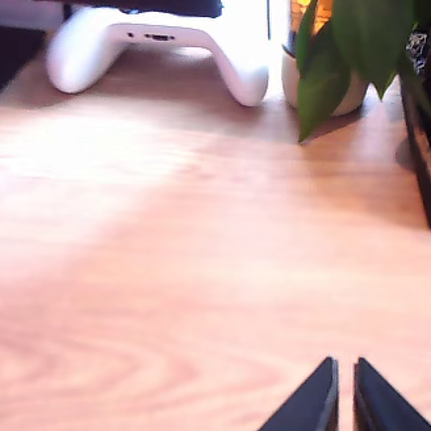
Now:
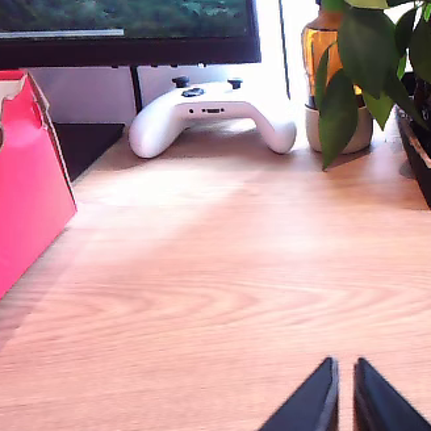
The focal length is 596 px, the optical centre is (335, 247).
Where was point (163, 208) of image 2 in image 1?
[85, 187]
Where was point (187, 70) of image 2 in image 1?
out of view
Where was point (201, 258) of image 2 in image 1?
[128, 286]
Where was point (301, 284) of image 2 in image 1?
[256, 348]
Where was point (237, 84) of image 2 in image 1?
hidden
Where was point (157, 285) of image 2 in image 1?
[64, 331]
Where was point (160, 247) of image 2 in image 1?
[76, 260]
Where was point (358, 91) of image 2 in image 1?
hidden
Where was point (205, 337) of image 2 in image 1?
out of view
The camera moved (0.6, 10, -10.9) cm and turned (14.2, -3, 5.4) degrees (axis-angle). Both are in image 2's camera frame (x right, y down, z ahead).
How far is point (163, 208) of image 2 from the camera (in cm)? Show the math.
In image 1: (85, 187)
Lens distortion: small
Corrected for the turn = (85, 187) rotated by (-14.2, 3, -5.4) degrees = (121, 357)
Disparity in y = 357 - 208 = 149 px
Pixels from centre = 357 - 247 = 110 px
Depth = (focal length * move down - pixels from centre * move ahead) / disparity = (596 * 10 - 110 * (-10.9)) / 149 = (5960 - (-1199)) / 149 = 7159 / 149 = 48.0 cm
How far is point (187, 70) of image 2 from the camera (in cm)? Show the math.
In image 1: out of view, so can't triangulate
Estimated depth ≈ 59.0 cm
